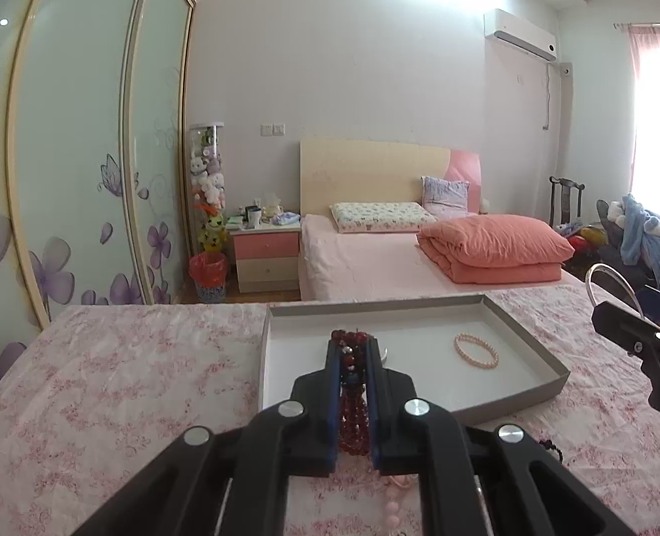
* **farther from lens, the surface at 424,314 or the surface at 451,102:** The surface at 451,102
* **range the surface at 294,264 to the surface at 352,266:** 71cm
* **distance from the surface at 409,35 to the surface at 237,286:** 234cm
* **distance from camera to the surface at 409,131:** 215cm
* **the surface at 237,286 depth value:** 210cm
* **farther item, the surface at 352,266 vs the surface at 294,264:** The surface at 294,264
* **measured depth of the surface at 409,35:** 184cm
